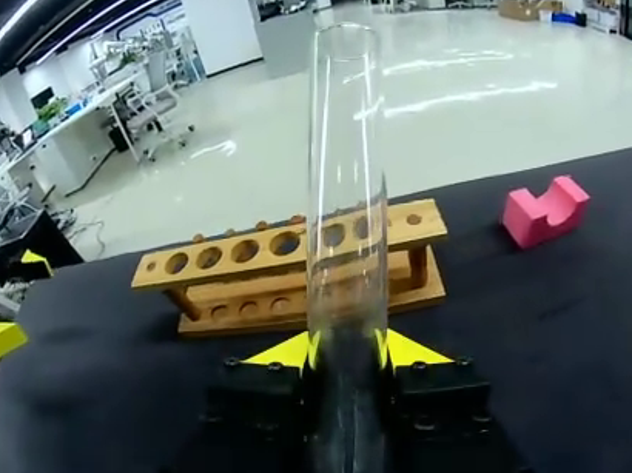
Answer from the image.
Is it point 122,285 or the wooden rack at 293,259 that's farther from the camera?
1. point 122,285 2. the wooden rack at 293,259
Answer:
1
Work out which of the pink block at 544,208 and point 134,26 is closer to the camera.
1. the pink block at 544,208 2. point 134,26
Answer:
1
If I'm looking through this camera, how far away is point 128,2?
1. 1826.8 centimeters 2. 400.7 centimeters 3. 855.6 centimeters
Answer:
2
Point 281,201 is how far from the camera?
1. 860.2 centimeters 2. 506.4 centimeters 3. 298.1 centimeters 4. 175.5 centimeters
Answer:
4
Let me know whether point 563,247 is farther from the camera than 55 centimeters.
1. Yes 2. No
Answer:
2
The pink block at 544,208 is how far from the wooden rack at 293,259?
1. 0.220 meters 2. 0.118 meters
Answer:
1
